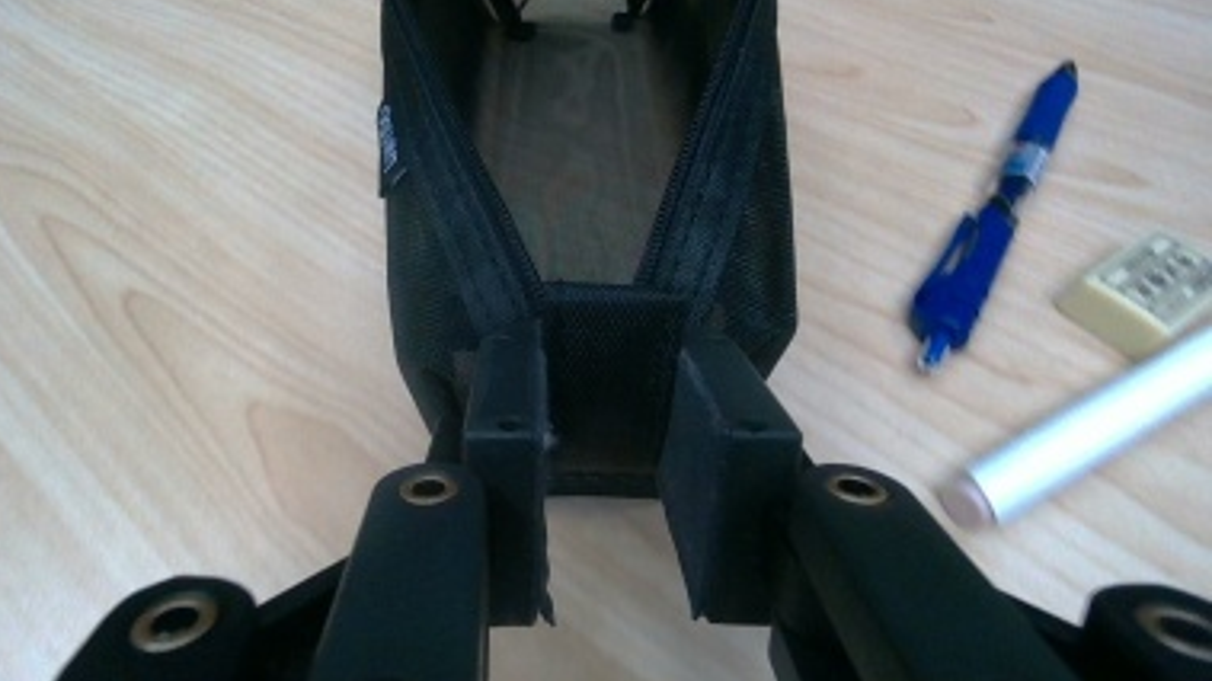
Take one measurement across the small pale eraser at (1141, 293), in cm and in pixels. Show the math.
True span ≈ 2.5 cm
Opposite edges: (1113, 254), (1173, 337)
Span in the image = sqrt((1173 - 1113)^2 + (337 - 254)^2) = 102 px
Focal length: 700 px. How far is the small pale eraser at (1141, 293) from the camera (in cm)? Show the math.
Distance from the camera = focal length * true span / span in the image = 700 * 2.5 / 102 = 17.2 cm
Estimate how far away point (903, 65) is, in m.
0.25
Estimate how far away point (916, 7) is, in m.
0.27
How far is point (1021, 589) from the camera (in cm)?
14.4
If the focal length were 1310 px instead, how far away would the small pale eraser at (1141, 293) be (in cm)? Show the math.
Distance from the camera = focal length * true span / span in the image = 1310 * 2.5 / 102 = 32.1 cm
